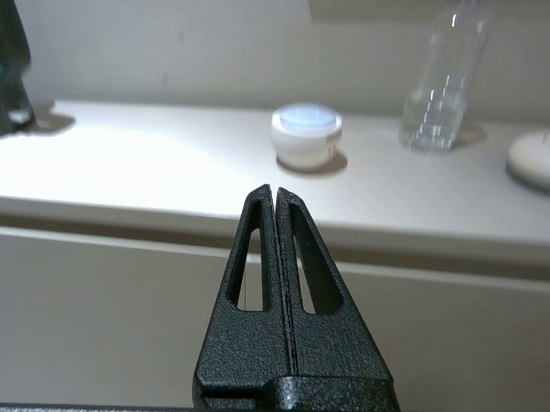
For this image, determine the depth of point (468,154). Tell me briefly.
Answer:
The estimated depth of point (468,154) from the camera is 0.472 meters.
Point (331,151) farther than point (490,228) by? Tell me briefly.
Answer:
The camera's distance to point (331,151) is greater than its distance to point (490,228) by 0.065 meters.
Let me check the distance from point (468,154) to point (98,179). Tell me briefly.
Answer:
distance from point (468,154) to point (98,179) is roughly 0.440 meters
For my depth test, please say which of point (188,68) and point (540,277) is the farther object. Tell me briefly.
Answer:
When point (188,68) and point (540,277) are compared by camera distance, the farther is point (188,68).
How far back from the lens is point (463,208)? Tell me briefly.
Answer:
From the viewpoint of this photo, point (463,208) is 0.385 meters away.
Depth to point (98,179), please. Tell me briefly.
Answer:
Point (98,179) appears at a camera distance of 0.409 meters.
